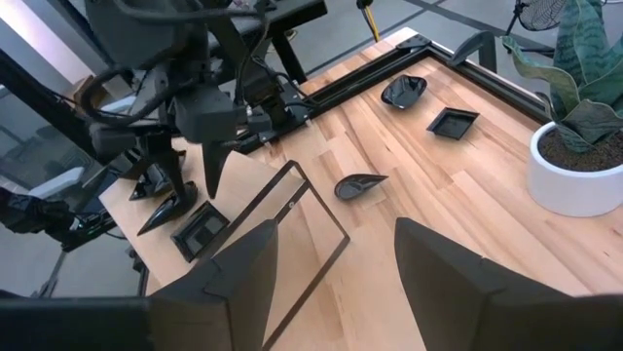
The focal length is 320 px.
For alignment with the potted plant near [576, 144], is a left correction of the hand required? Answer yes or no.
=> No
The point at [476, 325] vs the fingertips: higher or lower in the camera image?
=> Lower
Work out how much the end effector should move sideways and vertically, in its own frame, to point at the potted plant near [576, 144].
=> Right 272 millimeters and down 28 millimeters
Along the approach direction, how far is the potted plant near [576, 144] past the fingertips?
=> Roughly 226 millimeters
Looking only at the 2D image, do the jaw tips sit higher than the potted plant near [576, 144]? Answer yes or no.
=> No
